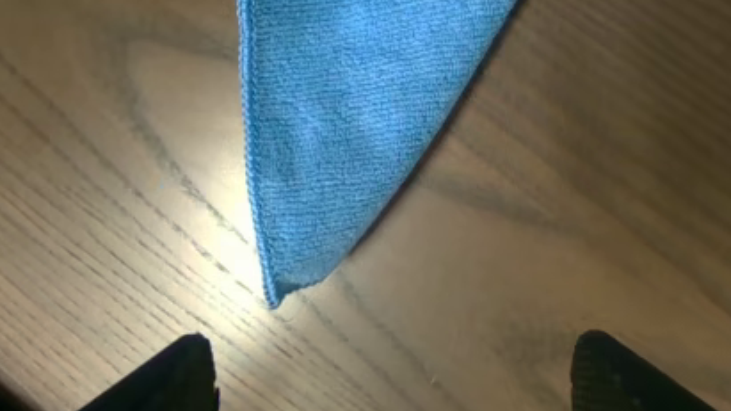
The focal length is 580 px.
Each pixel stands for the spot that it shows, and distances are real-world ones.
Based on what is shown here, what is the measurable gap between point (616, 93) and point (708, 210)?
0.157 ft

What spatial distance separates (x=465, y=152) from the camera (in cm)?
19.6

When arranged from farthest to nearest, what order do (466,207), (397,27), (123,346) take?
(123,346) → (466,207) → (397,27)

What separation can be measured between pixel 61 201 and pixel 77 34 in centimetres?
6.9

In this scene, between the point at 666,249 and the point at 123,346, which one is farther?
the point at 123,346

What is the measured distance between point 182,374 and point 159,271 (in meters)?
0.164

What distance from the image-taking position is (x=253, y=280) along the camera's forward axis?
0.227 metres

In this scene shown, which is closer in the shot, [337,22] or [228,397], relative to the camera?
[337,22]

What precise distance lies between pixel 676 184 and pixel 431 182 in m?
0.080

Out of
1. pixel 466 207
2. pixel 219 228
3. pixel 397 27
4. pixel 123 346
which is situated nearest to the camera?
pixel 397 27

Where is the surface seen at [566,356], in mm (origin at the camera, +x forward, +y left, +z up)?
(203, -70, -53)

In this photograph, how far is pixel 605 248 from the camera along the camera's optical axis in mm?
192

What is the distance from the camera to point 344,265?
216 millimetres

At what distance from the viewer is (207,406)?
0.095 metres

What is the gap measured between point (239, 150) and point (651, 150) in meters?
0.144

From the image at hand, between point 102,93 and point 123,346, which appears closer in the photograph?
point 102,93

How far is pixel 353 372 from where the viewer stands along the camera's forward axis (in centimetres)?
22.5

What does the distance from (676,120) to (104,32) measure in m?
0.207

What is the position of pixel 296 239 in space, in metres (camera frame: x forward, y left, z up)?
(0.183, 0.022, -0.010)

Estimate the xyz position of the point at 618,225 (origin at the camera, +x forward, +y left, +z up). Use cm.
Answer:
(18.9, -8.4, -0.6)

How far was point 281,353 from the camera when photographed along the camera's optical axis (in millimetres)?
231

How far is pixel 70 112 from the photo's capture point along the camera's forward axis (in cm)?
23.1

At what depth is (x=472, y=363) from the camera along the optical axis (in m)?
0.212
